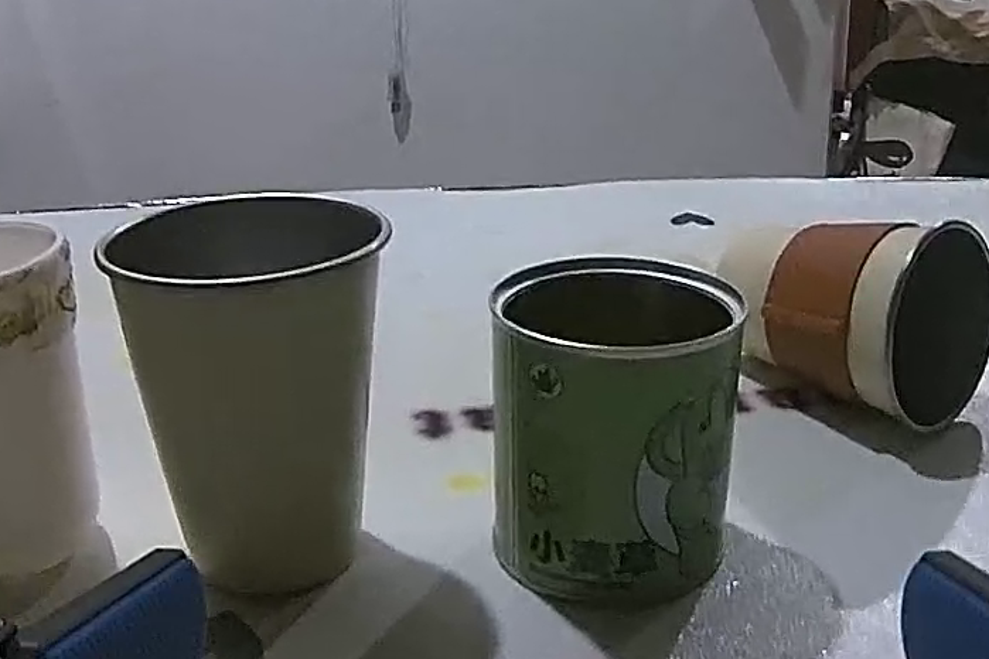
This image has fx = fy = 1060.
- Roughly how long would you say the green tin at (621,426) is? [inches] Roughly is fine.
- It comes to about 4 inches.
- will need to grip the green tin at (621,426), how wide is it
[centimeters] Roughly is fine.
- It measures about 7 centimeters.
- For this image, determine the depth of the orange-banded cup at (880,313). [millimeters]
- Approximately 364 millimeters.
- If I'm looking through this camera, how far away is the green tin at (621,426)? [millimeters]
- That's 274 millimeters.
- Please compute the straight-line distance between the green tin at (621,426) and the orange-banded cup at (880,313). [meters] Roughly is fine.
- It comes to 0.14 meters.
